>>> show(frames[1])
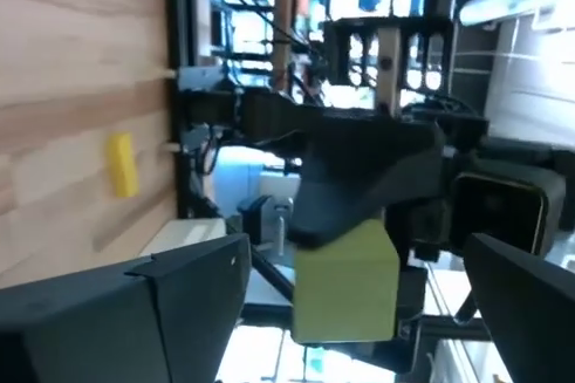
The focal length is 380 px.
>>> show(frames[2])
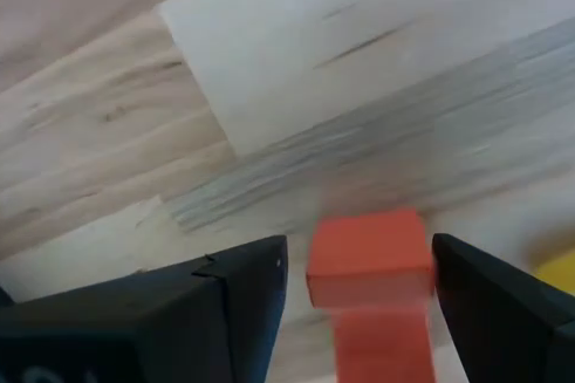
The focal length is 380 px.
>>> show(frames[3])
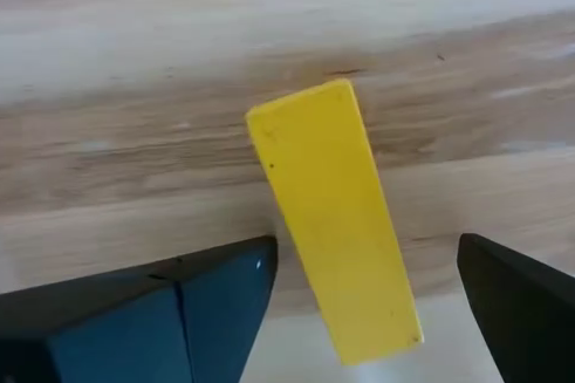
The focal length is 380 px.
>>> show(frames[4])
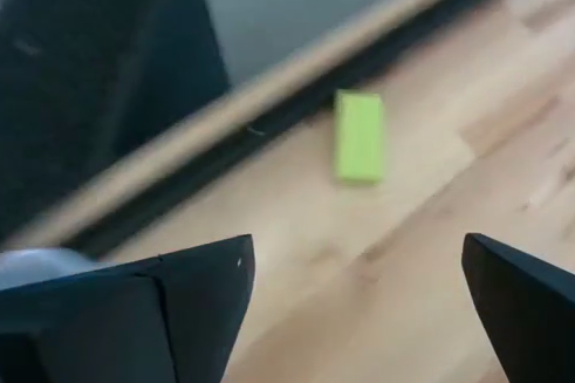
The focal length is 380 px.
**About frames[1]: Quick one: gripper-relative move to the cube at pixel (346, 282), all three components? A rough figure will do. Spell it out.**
Zero centimetres left, then one centimetre down, then zero centimetres back.

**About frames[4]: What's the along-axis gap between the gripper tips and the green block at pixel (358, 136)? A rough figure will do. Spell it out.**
Sixteen centimetres.

